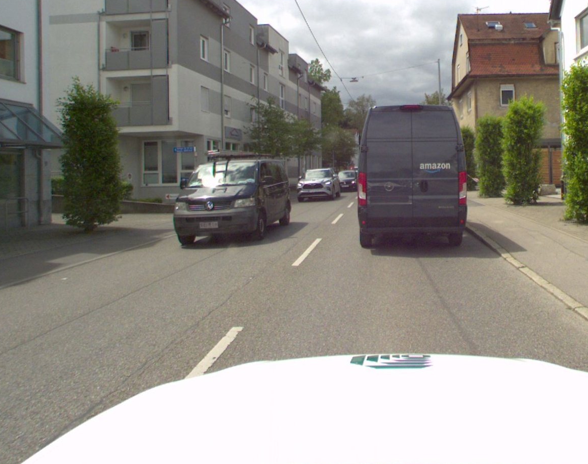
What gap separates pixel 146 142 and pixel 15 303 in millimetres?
23913

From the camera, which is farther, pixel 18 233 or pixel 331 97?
pixel 331 97

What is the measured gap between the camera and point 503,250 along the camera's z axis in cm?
828

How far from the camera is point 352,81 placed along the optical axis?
30.4m

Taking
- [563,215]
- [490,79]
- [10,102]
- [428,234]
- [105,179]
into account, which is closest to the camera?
[428,234]

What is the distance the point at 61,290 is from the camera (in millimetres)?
7805

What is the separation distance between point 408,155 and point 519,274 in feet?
9.48

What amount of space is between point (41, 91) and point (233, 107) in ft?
52.4

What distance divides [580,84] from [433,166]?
16.4 feet

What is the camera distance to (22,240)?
13787 millimetres

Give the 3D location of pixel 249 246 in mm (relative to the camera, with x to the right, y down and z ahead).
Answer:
(-817, 262, 10687)

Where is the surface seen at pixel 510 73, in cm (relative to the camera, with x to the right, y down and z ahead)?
(1557, -1111, 3201)

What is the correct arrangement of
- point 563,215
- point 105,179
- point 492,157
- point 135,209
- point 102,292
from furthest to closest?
point 135,209 > point 492,157 > point 105,179 > point 563,215 > point 102,292

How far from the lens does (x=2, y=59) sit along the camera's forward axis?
655 inches

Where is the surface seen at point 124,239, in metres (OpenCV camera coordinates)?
(-3.99, 0.10, 13.24)

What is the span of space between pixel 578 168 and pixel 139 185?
24761 mm

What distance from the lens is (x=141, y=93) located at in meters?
27.8

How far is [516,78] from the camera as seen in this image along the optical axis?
32116mm

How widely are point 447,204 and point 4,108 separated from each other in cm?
1382

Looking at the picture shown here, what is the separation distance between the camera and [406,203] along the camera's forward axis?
861cm

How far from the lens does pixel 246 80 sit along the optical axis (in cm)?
3438

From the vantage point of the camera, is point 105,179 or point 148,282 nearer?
point 148,282

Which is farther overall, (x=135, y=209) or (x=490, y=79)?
(x=490, y=79)
